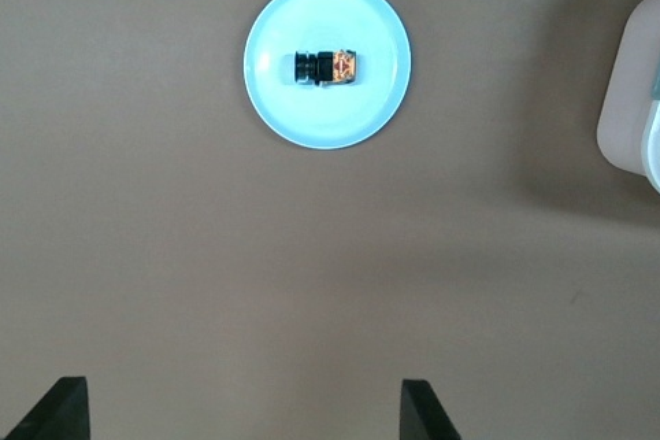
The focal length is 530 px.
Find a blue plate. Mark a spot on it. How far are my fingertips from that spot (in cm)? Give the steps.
Where the fingertips would meet: at (244, 408), depth ≈ 16.4 cm
Blue plate: at (323, 13), depth ≈ 59.2 cm
Ahead = object depth − fingertip depth = 59.2 − 16.4 = 42.8 cm
Right of the fingertips ≈ 6.1 cm
Down from the fingertips ≈ -27.9 cm
Distance = √(ahead² + right² + down²) = √(42.8² + 6.1² + (-27.9)²) = 51.5 cm
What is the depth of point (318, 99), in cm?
61.3
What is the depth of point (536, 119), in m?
0.608
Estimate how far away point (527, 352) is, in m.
0.663
